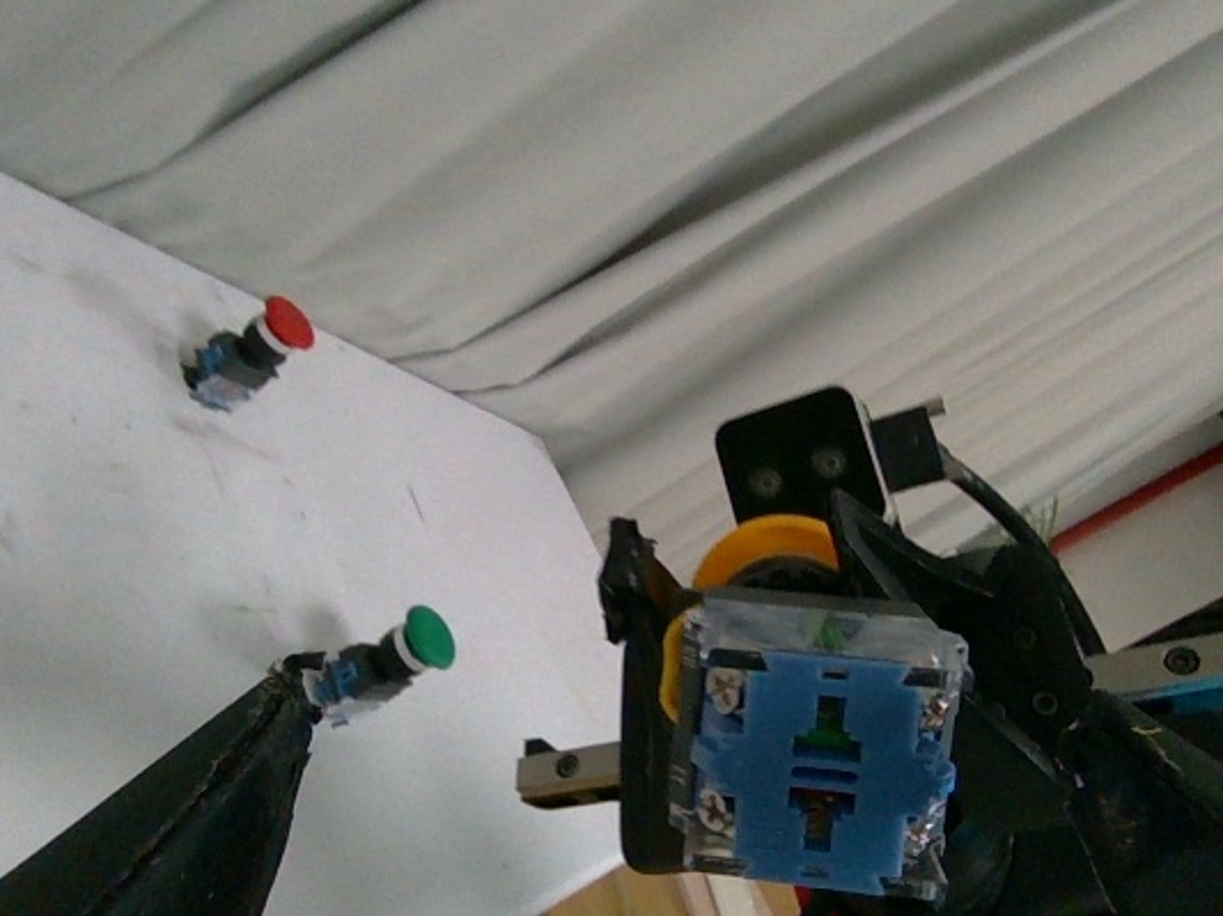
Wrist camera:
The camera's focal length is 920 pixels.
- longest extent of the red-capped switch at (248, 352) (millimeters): 83
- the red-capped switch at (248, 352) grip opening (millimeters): 37
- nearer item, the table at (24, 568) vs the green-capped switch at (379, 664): table
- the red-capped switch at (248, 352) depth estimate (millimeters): 547
